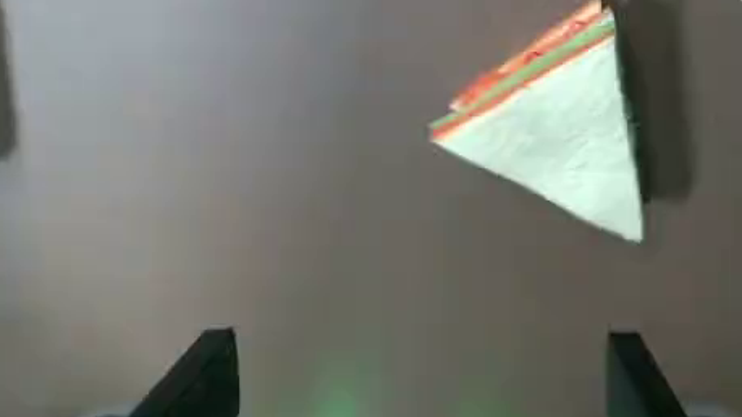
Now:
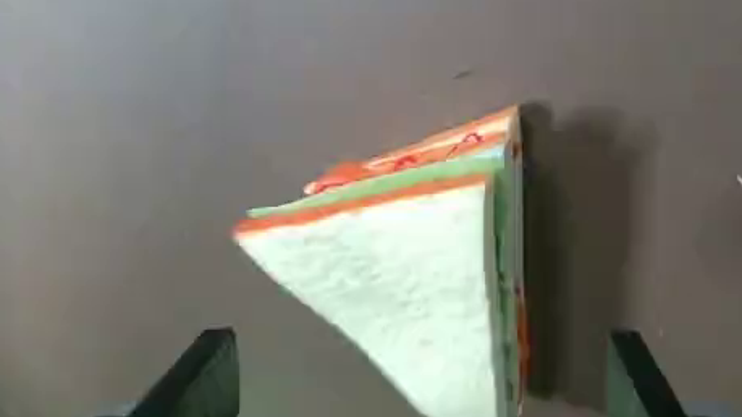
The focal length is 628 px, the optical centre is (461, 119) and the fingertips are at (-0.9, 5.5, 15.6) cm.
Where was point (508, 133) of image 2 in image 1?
[602, 11]
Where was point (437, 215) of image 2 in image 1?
[585, 67]
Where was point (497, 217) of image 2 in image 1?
[619, 59]
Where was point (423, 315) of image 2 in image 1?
[580, 145]
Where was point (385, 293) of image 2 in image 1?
[552, 139]
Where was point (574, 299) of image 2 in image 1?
[655, 118]
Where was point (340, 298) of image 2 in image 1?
[520, 155]
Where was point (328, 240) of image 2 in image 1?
[508, 115]
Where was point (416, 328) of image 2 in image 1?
[575, 157]
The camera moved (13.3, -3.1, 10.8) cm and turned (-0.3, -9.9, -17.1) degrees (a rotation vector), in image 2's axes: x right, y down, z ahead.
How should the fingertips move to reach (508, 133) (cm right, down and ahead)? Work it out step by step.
Match in image 1: (602, 11)
Lens distortion: small
With the camera's turn undone = (602, 11) rotated by (0.3, 9.9, 17.1) degrees = (749, 67)
Parallax in x = 749 - 508 = 241 px
Pixels from centre = 749 - 461 = 288 px
Depth = (focal length × move right - pixels from centre × move ahead) / parallax = (628 × 13.3 - 288 × 10.8) / 241 = (8352.4 - 3110.4) / 241 = 5242 / 241 = 21.8 cm
Right of the camera = (x - centre x) × depth / focal length = (508 - 461) × 21.8 / 628 = 1.6 cm
Down from the camera = (y - centre y) × depth / focal length = (133 - 119) × 21.8 / 628 = 0.5 cm
Offset = (right, down, depth) - fingertips = (1.6, 0.5, 21.8) - (-0.9, 5.5, 15.6) = (2.5, -5.0, 6.2) cm
Between the fingers? no
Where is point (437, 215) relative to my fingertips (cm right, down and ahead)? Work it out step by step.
Match in image 1: (585, 67)
Lens distortion: small
With the camera's turn undone = (585, 67) rotated by (0.3, 9.9, 17.1) degrees = (712, 118)
Parallax in x = 712 - 437 = 275 px
Pixels from centre = 712 - 461 = 251 px
Depth = (focal length × move right - pixels from centre × move ahead) / parallax = (628 × 13.3 - 251 × 10.8) / 275 = (8352.4 - 2710.8) / 275 = 5641.6 / 275 = 20.5 cm
Right of the camera = (x - centre x) × depth / focal length = (437 - 461) × 20.5 / 628 = -0.8 cm
Down from the camera = (y - centre y) × depth / focal length = (215 - 119) × 20.5 / 628 = 3.1 cm
Offset = (right, down, depth) - fingertips = (-0.8, 3.1, 20.5) - (-0.9, 5.5, 15.6) = (0.1, -2.4, 4.9) cm
Between the fingers? no
